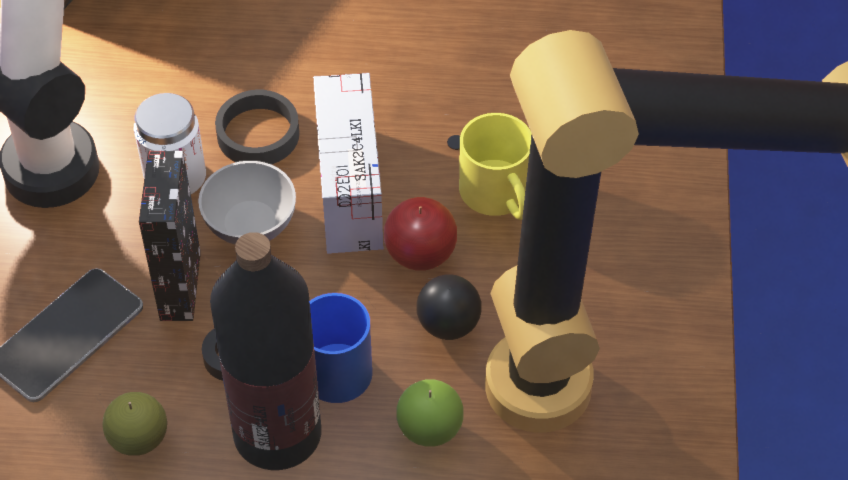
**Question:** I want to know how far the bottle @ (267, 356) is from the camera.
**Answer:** ~1.61 m

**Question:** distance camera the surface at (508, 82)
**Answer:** ~2.07 m

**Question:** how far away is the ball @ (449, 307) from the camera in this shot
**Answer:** ~1.81 m

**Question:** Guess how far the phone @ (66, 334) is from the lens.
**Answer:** ~1.86 m

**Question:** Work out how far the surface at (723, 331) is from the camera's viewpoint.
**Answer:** ~1.87 m

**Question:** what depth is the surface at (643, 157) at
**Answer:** ~2.00 m

